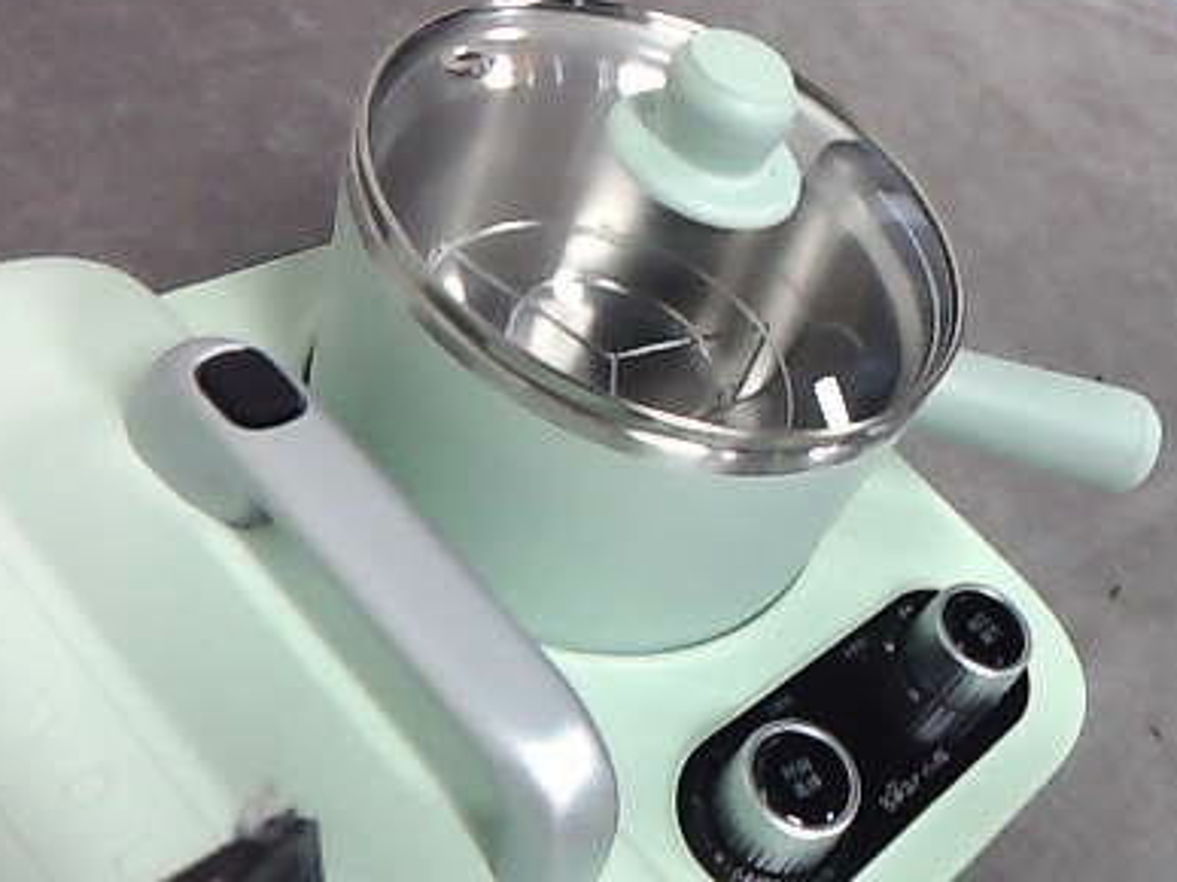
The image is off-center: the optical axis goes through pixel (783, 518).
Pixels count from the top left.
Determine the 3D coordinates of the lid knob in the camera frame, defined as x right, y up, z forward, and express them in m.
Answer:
(-0.020, 0.087, 0.314)
